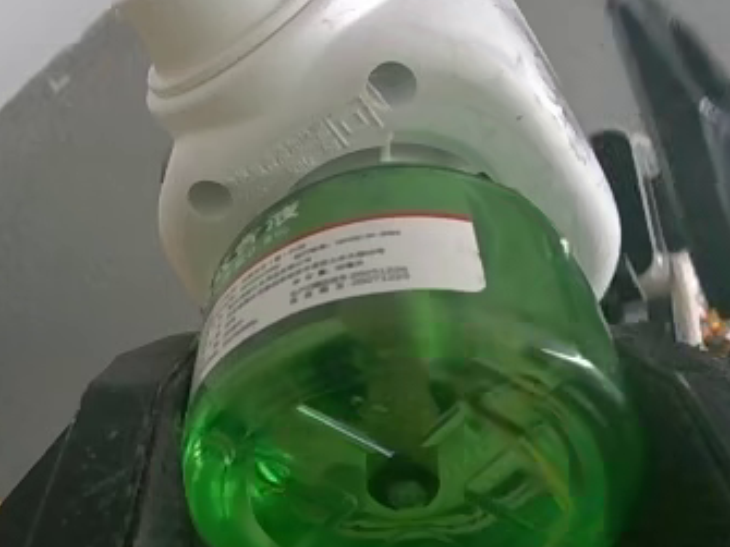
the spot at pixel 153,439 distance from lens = 7.2 centimetres
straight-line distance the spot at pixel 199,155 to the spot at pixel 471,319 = 4.5 centimetres
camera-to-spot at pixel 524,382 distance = 6.9 centimetres
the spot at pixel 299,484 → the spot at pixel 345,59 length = 4.4 centimetres
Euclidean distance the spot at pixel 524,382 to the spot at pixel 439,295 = 1.0 centimetres
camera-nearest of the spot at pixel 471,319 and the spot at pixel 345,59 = the spot at pixel 471,319
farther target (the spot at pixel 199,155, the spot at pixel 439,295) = the spot at pixel 199,155
